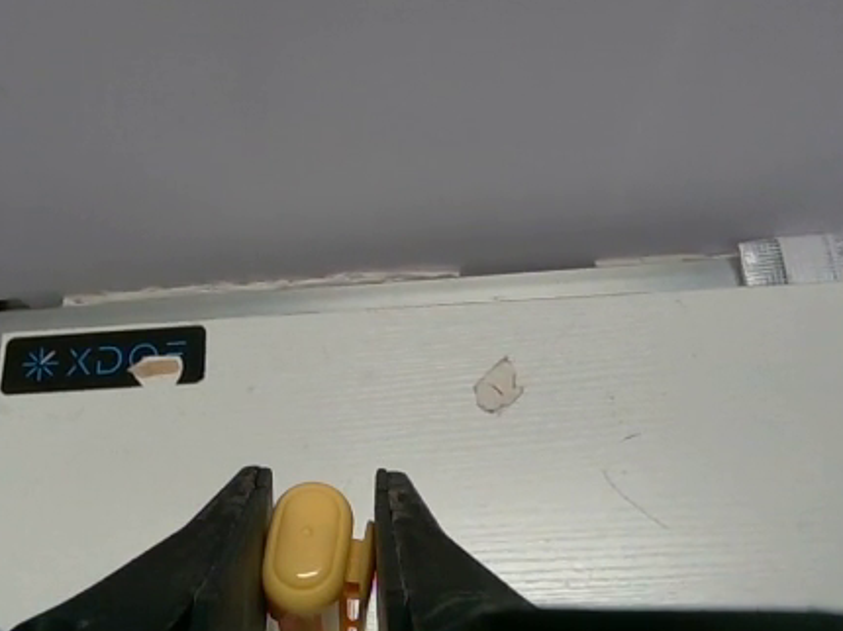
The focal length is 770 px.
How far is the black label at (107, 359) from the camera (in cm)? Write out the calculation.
Real span ~ 11.1 cm
Opposite edges: (3, 366), (205, 354)
Apparent span = sqrt((205 - 3)**2 + (366 - 354)**2) = 202 px
Depth = focal length * real span / apparent span = 770 * 11.1 / 202 = 42.3 cm
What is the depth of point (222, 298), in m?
0.438
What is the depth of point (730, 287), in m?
0.427
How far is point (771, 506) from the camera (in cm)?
36.8
